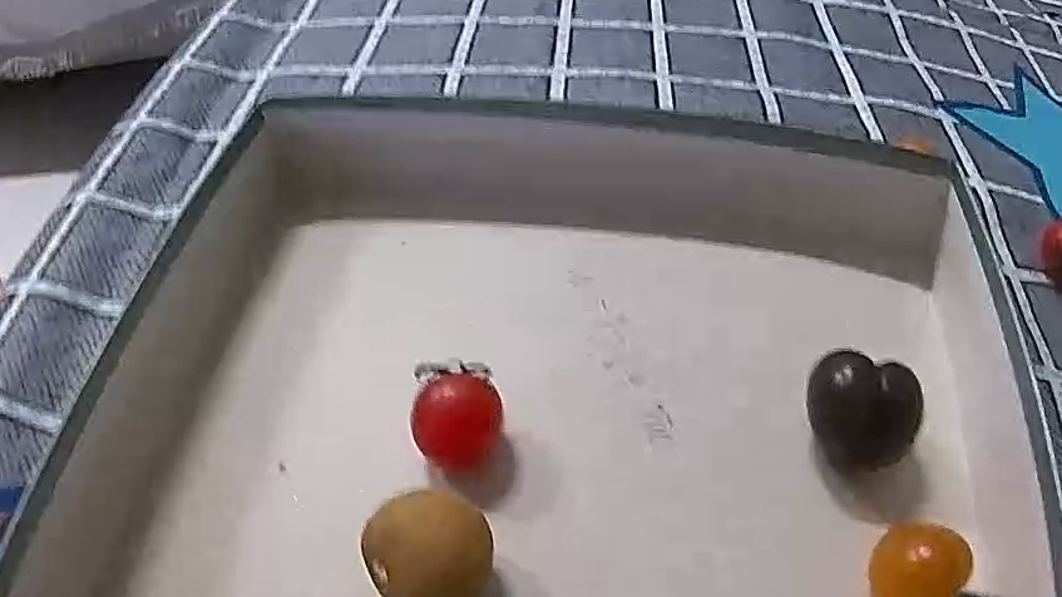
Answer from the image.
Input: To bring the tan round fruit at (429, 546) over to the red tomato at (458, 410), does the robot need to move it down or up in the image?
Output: Up.
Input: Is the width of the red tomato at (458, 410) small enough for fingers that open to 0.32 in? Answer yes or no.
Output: No.
